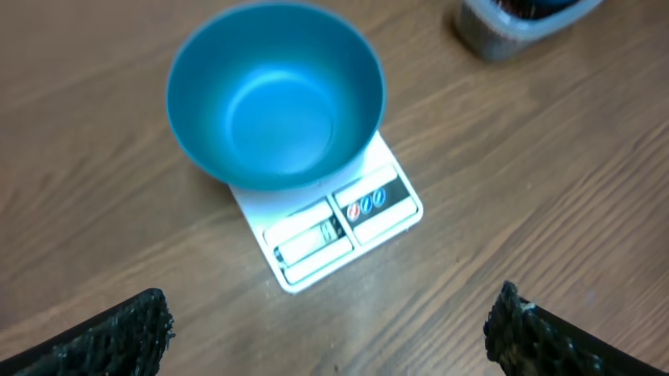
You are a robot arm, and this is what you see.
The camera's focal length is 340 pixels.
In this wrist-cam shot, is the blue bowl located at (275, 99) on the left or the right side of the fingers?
left
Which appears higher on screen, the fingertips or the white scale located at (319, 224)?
the white scale located at (319, 224)
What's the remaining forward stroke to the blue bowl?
26.4 cm
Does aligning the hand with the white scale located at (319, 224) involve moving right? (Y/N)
N
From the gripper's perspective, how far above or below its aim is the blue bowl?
up by 0.5 cm
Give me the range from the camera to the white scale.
31.4 cm
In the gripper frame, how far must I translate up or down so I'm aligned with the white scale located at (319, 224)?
down by 9.5 cm
